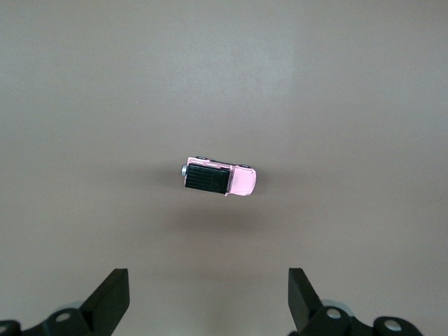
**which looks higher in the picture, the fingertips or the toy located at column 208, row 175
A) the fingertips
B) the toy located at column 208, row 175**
B

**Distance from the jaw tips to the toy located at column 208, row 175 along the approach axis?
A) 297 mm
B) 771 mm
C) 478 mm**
A

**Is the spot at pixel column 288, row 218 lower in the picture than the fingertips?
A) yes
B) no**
B

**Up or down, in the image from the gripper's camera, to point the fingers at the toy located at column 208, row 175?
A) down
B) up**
B

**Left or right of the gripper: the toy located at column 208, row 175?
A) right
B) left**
B

